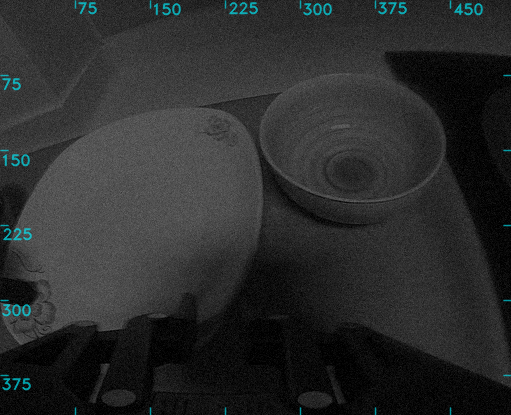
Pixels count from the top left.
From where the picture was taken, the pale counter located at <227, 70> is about 36.3 cm away.
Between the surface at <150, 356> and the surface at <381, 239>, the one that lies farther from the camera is the surface at <381, 239>.
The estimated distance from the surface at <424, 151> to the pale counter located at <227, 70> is 24.6 cm.
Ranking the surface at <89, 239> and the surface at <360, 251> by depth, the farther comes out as the surface at <89, 239>.
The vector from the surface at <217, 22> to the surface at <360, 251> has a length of 33.8 cm.
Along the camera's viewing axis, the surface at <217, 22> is 38.2 cm out.
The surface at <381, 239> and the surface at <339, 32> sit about 29.3 cm from each other.
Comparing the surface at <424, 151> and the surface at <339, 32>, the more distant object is the surface at <339, 32>.
